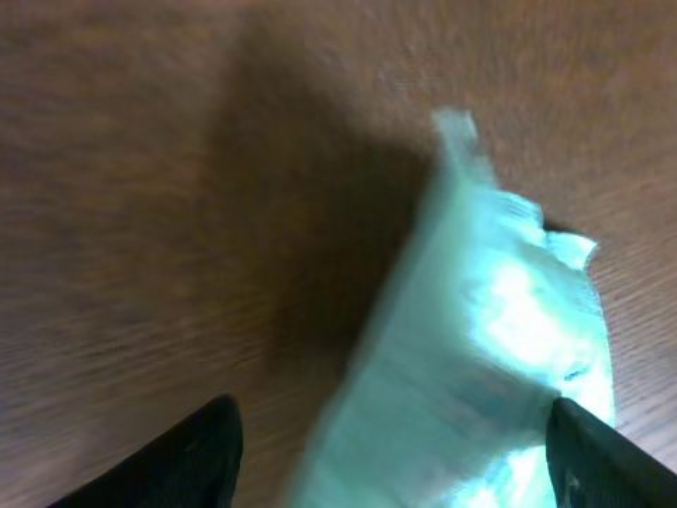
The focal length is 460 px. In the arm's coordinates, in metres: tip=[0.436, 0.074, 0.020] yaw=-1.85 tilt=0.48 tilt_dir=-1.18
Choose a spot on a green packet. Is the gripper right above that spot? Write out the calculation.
Green packet: at (484, 343)
Spot straight below the gripper: (366, 390)
Offset right in the image: about 0.023 m
Offset up in the image: about 0.014 m
Image right, in the arm's axes = (cos(yaw), sin(yaw)) = (cos(-1.85), sin(-1.85)) = (-0.276, -0.961)
Image up, in the arm's axes = (-sin(yaw), cos(yaw)) = (0.961, -0.276)
Move = offset right * image right + offset up * image up = 0.023 * (-0.276, -0.961) + 0.014 * (0.961, -0.276) = (0.007, -0.026) m
Goal = tip + move = (0.436, 0.074) + (0.007, -0.026) = (0.443, 0.048) m
Distance to move = sqrt(0.007^2 + (-0.026)^2) = 0.027 m
Lined up (within 0.02 m)? 0.027 >= 0.02, so no
